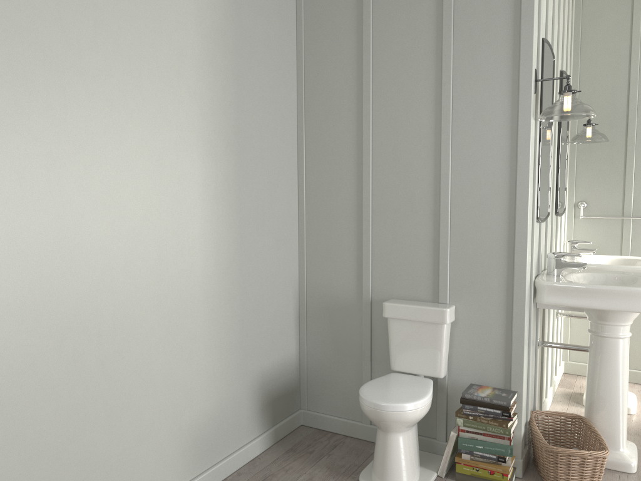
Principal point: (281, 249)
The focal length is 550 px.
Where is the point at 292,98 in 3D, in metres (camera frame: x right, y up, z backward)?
(0.06, 0.81, -2.97)

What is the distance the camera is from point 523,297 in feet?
8.12

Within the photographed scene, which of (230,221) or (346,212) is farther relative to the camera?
(346,212)

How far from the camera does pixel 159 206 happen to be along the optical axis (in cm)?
217

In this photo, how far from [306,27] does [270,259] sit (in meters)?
1.25

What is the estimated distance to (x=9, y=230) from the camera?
1.65m

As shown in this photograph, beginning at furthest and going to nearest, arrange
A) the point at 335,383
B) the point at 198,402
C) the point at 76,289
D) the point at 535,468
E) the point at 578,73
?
the point at 578,73, the point at 335,383, the point at 535,468, the point at 198,402, the point at 76,289

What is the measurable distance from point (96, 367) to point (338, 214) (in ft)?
4.94

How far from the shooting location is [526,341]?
2.54 meters

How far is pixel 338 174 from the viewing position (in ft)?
9.58

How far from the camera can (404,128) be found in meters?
2.71

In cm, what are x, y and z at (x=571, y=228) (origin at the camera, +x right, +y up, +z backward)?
(205, 14, -392)

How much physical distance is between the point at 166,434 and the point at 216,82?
1.51 meters

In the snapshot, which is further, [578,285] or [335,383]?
[335,383]

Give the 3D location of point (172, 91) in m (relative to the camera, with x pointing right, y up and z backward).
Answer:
(-0.43, 0.63, -2.20)

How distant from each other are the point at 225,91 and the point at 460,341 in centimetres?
161

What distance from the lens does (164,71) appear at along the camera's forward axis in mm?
2159

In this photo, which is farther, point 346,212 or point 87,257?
point 346,212

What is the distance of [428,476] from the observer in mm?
2541

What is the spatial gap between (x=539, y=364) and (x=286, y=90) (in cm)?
202

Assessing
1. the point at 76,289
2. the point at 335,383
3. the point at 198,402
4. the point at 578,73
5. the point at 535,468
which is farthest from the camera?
the point at 578,73

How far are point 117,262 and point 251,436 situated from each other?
4.11ft

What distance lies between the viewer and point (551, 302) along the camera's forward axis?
2574mm
